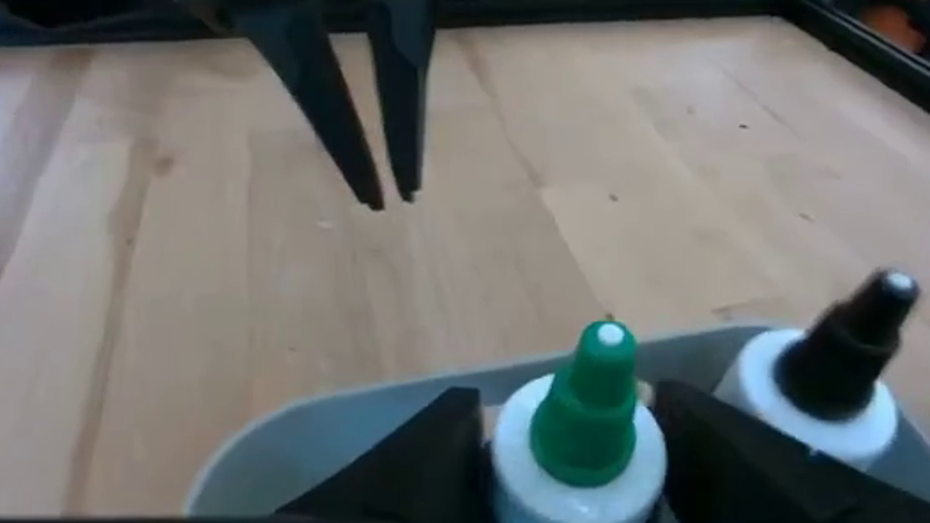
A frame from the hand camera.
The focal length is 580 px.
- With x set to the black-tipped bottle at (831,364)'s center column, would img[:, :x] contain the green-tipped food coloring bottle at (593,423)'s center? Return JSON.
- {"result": "yes"}
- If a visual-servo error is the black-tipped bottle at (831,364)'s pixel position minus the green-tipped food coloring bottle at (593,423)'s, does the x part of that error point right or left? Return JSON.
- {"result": "right"}
